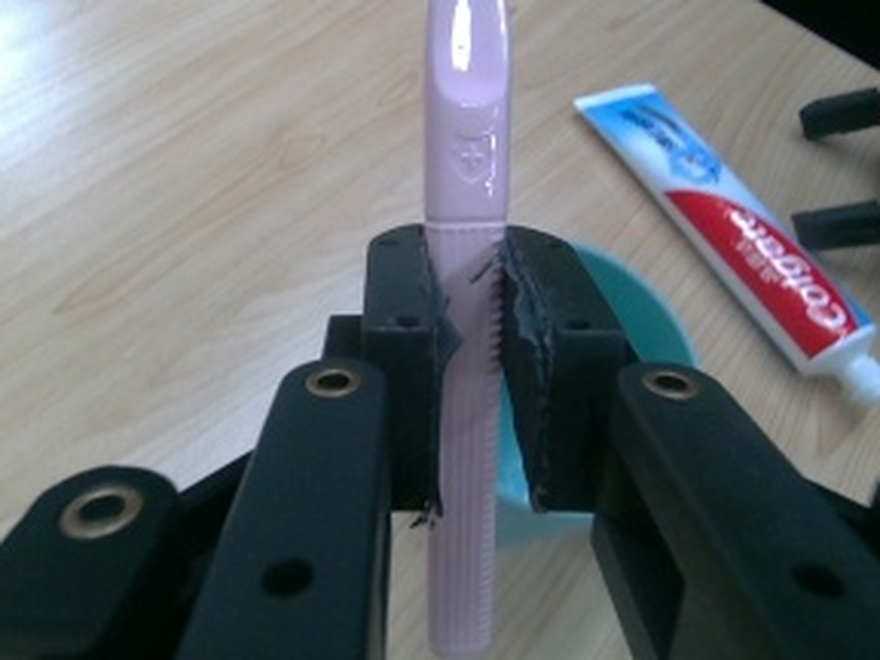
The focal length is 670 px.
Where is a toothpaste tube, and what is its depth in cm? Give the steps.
Location: (805, 313)
Edges: (712, 264), (769, 213)
Apparent span = sqrt((769 - 712)**2 + (264 - 213)**2) = 76 px
Actual span ~ 3.7 cm
Distance from the camera = focal length * actual span / apparent span = 670 * 3.7 / 76 = 32.6 cm
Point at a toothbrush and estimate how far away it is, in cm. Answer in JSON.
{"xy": [469, 47], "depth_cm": 9.8}
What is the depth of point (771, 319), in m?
0.311
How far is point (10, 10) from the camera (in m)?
0.367
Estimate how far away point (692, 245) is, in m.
0.351
